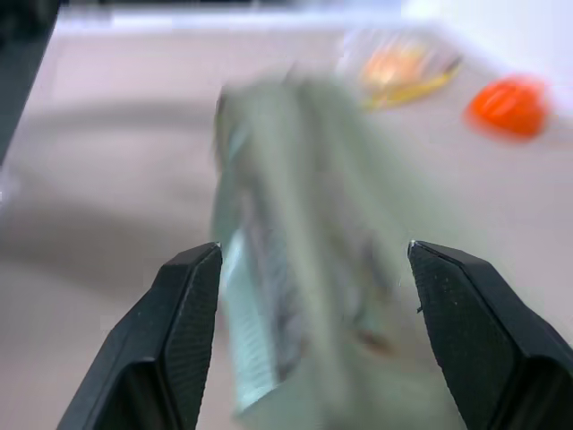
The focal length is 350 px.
Prompt: Work out how far the point at (488, 292) is from the camera's viewpoint. Use a full sentence.
Response: From the lens, the point at (488, 292) is about 0.071 m away.

Prompt: From the camera, how far is the point at (528, 396)? Use a full sentence.
Response: The estimated depth of the point at (528, 396) from the camera is 0.060 m.

Prompt: Judging from the image, how far is the point at (488, 292) from the point at (178, 331)? Use a full sentence.
Response: Between the point at (488, 292) and the point at (178, 331), the distance is 0.061 m.

Prompt: Give me the direct distance from the point at (495, 278) to the point at (182, 298). Use a full sentence.
Response: The estimated distance from the point at (182, 298) to the point at (495, 278) is 0.066 m.

Prompt: Give the depth of the point at (182, 298) relative to the camera. Use a full sentence.
Response: The point at (182, 298) has a depth from the camera of 0.070 m.

Prompt: How far does the point at (507, 335) lie from the point of view of this shot? Use a full sentence.
Response: Along the camera's viewing axis, the point at (507, 335) is 0.062 m out.

